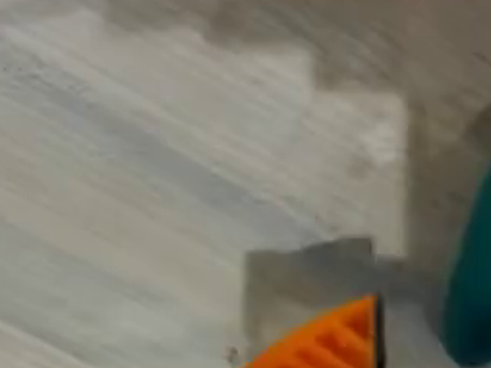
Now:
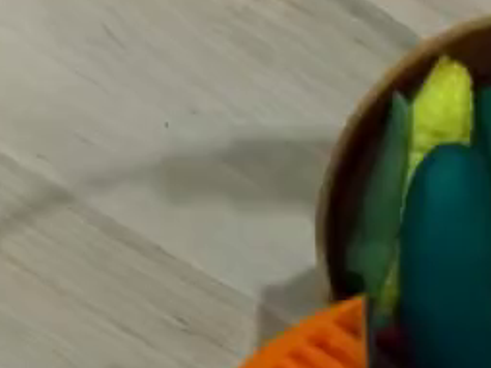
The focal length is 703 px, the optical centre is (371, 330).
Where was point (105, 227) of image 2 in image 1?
out of view
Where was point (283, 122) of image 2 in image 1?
out of view
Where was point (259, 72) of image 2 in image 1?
out of view
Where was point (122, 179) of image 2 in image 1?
out of view
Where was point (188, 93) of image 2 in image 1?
out of view
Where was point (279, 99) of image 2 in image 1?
out of view
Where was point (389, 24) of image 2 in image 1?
out of view
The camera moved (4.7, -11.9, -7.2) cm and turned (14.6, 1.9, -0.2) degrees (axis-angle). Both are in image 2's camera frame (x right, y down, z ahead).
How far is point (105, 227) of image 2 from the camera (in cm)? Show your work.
Same point in image 1: out of view, so can't triangulate
Depth by eye ≈ 31.2 cm
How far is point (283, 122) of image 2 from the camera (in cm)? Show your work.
Same point in image 1: out of view, so can't triangulate
Depth by eye ≈ 31.6 cm
